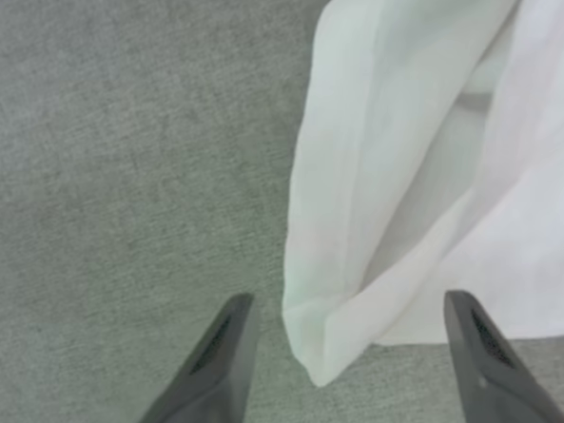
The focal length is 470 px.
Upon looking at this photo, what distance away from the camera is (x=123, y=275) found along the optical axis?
0.182m

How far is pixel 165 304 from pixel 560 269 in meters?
0.136

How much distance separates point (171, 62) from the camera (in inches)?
6.60

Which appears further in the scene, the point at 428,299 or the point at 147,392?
the point at 147,392

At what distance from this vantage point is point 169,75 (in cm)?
16.8

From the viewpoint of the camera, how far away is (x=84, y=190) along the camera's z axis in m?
0.181

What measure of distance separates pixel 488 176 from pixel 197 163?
0.097 meters

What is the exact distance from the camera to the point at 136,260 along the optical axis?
180 millimetres

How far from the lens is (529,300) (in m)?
0.133

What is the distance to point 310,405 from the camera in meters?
0.166

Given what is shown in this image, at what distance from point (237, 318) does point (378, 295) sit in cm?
5.8

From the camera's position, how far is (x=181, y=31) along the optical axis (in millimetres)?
166

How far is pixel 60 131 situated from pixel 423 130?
0.127 meters

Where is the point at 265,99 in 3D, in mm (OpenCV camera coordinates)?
(-5, -37, 160)

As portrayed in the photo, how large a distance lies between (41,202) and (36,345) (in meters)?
0.057

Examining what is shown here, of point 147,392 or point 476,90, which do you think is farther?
point 147,392

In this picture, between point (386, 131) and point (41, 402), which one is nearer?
point (386, 131)

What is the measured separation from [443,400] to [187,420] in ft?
0.358

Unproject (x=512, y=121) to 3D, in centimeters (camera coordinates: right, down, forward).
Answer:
(6.7, -2.7, 12.8)

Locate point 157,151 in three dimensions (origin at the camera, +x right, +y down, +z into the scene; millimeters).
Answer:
(-42, -21, 172)

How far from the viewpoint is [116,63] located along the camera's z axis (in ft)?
0.563
